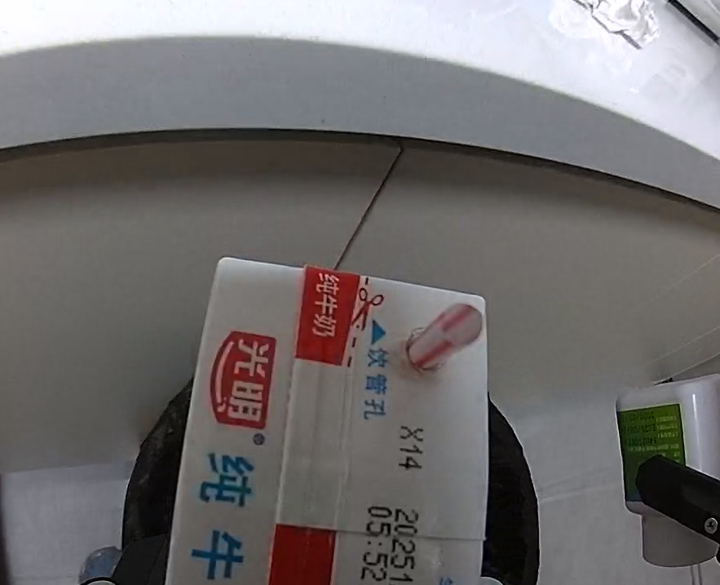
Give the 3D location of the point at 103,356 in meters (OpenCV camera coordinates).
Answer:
(-0.186, 0.043, 0.330)

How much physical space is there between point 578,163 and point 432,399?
187 mm

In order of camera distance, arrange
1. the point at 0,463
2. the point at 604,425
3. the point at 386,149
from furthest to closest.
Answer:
the point at 604,425 → the point at 0,463 → the point at 386,149

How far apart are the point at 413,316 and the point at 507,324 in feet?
1.34

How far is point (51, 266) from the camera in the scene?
21.9cm

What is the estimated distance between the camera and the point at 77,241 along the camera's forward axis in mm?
210

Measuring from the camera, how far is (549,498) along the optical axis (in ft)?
3.45

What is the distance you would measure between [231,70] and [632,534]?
4.623 ft

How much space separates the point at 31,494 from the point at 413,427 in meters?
0.89

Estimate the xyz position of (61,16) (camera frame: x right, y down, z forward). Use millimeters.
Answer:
(-81, -86, 112)

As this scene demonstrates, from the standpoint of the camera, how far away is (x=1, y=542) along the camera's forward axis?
0.61 meters

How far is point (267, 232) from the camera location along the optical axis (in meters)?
0.25

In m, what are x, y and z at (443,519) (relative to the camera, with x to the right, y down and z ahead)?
(0.013, 0.031, 0.065)

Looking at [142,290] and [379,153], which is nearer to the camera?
[379,153]

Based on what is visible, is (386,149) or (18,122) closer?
(18,122)

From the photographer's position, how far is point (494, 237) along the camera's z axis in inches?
12.02

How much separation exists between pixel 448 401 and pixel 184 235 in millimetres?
193

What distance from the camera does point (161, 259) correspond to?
0.803ft

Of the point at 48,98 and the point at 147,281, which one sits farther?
the point at 147,281

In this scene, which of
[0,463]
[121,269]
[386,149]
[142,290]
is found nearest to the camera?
[386,149]

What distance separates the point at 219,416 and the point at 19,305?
0.25m

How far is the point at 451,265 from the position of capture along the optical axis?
0.33 meters

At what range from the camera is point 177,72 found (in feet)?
0.42
